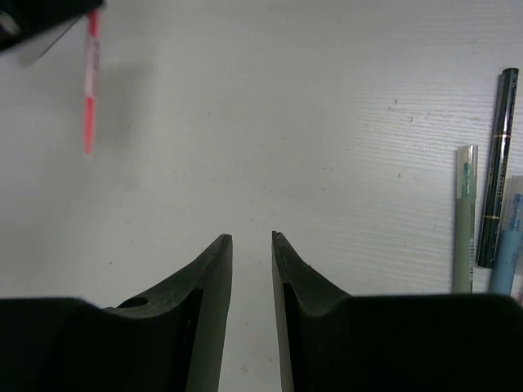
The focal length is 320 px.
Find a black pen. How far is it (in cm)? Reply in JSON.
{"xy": [500, 146], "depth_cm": 22.3}
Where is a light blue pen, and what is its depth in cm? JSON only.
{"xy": [511, 234], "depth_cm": 21.7}
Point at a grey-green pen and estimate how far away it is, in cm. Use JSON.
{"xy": [467, 154], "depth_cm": 23.0}
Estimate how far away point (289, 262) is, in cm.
10.5
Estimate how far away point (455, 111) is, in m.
0.240
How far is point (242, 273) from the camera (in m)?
0.290
